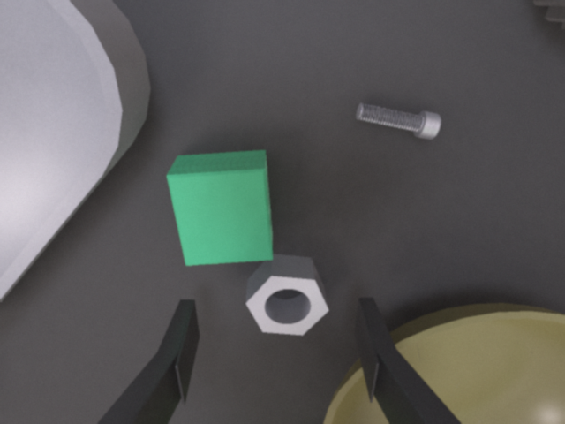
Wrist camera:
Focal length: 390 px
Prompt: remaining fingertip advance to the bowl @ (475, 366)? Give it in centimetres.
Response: approx. 1.6 cm

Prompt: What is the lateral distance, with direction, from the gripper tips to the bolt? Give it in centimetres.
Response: right by 3.7 cm

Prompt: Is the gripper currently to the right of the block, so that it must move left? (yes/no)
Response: yes

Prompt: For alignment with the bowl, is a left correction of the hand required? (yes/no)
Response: no

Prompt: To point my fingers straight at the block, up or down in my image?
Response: up

